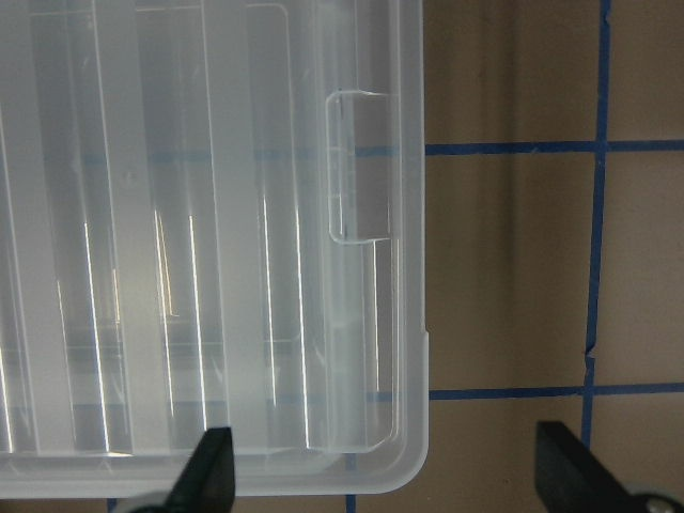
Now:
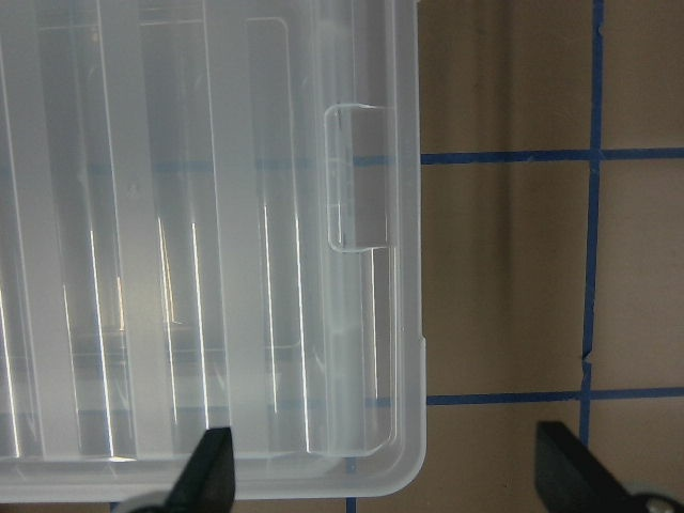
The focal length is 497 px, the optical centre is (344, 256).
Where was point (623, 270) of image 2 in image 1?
[628, 264]
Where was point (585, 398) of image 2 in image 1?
[588, 393]
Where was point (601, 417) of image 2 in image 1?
[603, 413]
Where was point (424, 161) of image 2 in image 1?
[427, 152]
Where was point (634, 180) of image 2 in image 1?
[640, 172]
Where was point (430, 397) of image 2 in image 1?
[432, 391]
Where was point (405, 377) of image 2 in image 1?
[407, 372]
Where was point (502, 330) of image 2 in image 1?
[505, 325]
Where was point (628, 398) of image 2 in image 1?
[632, 393]
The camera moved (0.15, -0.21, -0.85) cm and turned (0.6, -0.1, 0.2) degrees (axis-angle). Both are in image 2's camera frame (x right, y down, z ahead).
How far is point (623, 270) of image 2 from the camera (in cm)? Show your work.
Same point in image 1: (628, 264)
Lens distortion: small
With the camera's turn undone = (628, 264) rotated by (-0.6, 0.1, -0.2) degrees = (629, 268)
Parallax in x = 629 − 623 = 6 px, too small to triangulate
Depth by eye ≈ 48.8 cm
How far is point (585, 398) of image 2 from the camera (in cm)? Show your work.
Same point in image 1: (588, 393)
Lens distortion: small
With the camera's turn undone = (588, 393) rotated by (-0.6, 0.1, -0.2) degrees = (590, 398)
Parallax in x = 590 − 585 = 5 px, too small to triangulate
Depth by eye ≈ 50.4 cm
